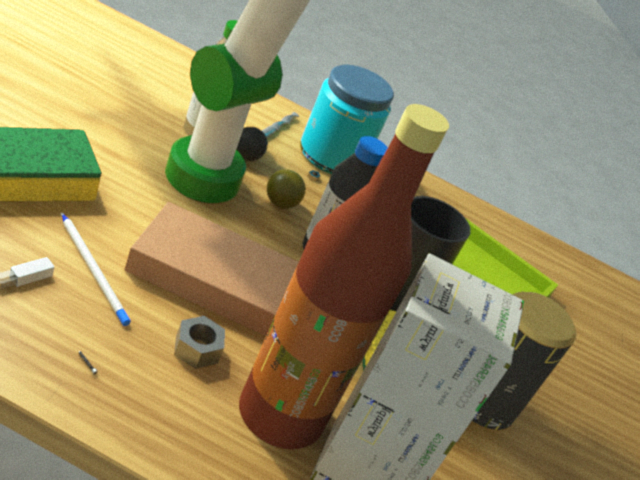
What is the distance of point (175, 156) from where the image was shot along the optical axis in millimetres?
900

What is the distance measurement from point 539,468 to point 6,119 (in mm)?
631

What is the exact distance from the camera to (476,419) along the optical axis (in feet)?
2.597

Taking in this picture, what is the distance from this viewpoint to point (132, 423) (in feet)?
2.204

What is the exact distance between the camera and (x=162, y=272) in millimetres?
784

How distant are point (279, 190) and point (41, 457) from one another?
3.310 feet

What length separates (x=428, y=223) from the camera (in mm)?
876

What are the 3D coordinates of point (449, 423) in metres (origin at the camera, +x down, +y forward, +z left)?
(0.128, 0.606, -0.090)

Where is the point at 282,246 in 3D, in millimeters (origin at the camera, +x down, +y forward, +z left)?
(7, 902, 39)

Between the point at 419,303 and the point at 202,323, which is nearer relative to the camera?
the point at 419,303

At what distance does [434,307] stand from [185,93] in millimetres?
585

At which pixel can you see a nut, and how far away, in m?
[197, 350], 0.724 m

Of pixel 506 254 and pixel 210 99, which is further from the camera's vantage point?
pixel 506 254

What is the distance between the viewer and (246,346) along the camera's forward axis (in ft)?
2.545

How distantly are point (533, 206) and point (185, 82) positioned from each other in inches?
86.56

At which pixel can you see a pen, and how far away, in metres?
(96, 271), 0.772 metres

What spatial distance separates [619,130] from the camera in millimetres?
3872

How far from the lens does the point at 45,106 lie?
946mm

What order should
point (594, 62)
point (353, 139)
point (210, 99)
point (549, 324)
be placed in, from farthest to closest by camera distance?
point (594, 62) → point (353, 139) → point (210, 99) → point (549, 324)
